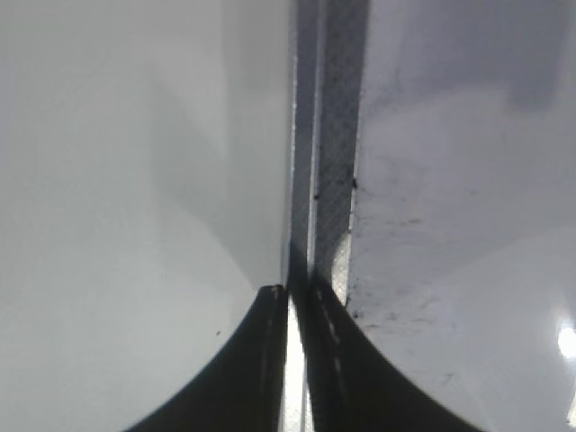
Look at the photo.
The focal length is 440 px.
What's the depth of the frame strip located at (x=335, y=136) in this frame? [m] 0.102 m
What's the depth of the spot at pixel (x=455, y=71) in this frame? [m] 0.099 m
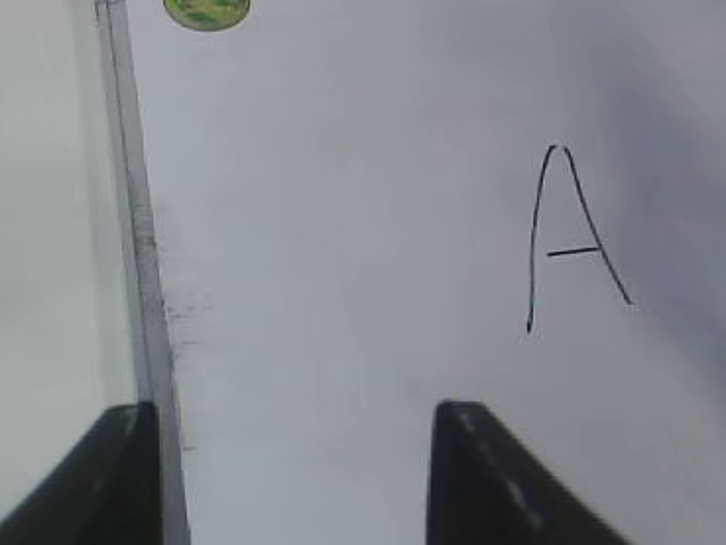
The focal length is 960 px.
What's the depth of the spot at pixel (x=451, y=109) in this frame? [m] 0.557 m
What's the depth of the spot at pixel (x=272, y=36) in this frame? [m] 0.565 m
